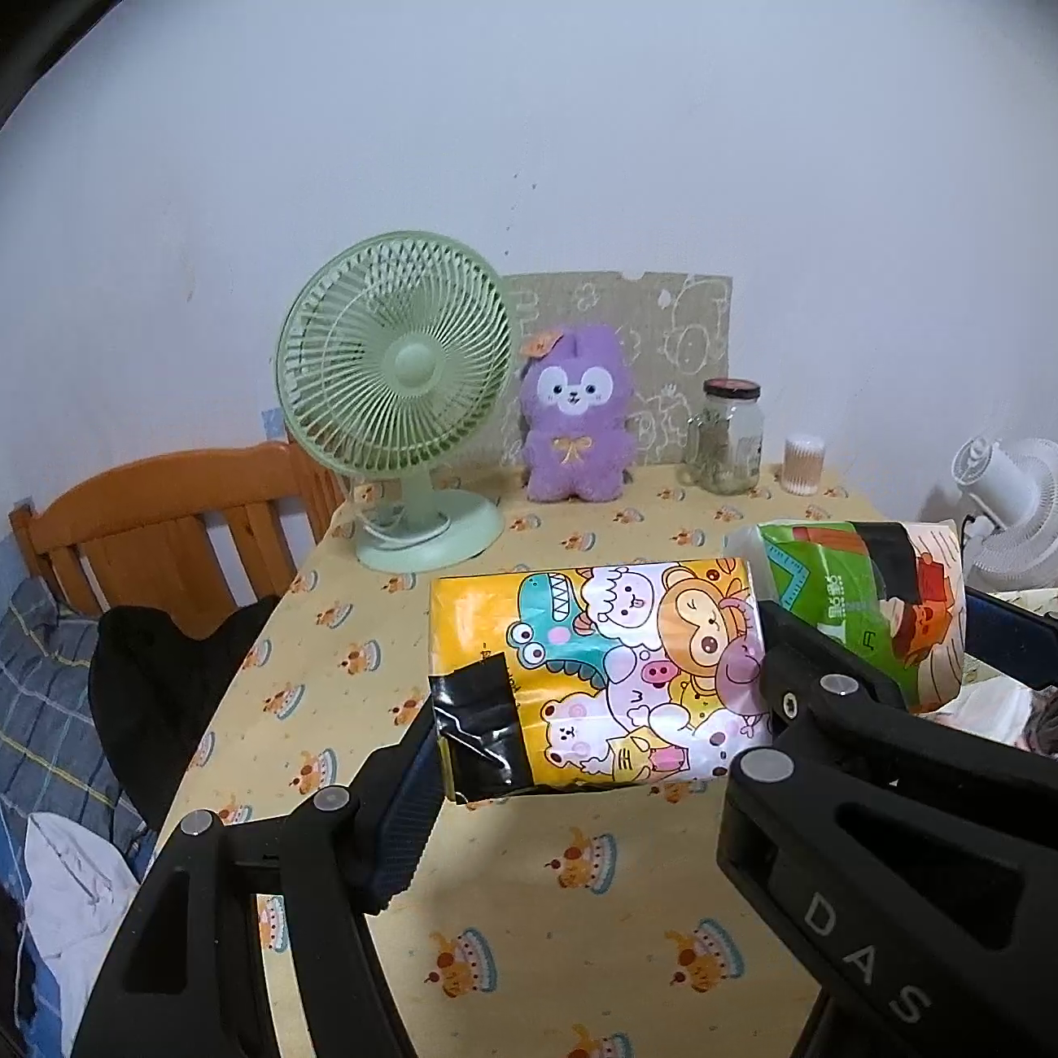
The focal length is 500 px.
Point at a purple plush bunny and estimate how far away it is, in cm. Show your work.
Position in the image: (577, 387)
Edges: (524, 415), (626, 412)
Size in pixels = √((626 - 524)² + (415 - 412)²) = 102 px
Real size ≈ 12.7 cm
Distance from the camera = focal length · real size / size in pixels = 500 · 12.7 / 102 = 62.3 cm
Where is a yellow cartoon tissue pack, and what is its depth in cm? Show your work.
Position in the image: (599, 677)
Edges: (589, 569), (606, 786)
Size in pixels = √((606 - 589)² + (786 - 569)²) = 218 px
Real size ≈ 4.8 cm
Distance from the camera = focal length · real size / size in pixels = 500 · 4.8 / 218 = 11.0 cm
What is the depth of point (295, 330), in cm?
29.8
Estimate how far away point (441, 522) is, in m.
0.53
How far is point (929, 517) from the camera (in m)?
0.84
